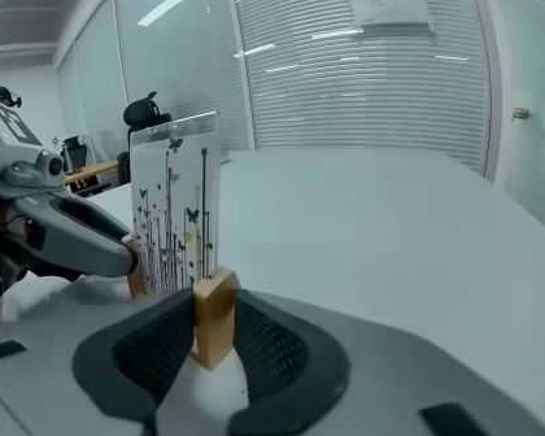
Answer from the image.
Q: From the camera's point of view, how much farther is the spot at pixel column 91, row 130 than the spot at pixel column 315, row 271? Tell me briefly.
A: by 1.289 meters
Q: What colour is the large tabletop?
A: White
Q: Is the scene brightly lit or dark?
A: Brightly lit
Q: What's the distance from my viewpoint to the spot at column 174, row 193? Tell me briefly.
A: About 0.100 meters.
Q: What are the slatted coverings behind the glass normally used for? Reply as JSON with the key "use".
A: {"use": "blocking light and giving privacy"}
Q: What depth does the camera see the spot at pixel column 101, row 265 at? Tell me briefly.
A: Depth: 0.109 meters.
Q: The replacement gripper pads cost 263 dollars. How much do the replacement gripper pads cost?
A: The replacement gripper pads cost 263 dollars.
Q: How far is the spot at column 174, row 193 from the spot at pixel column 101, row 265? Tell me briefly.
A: It comes to 0.086 meters.
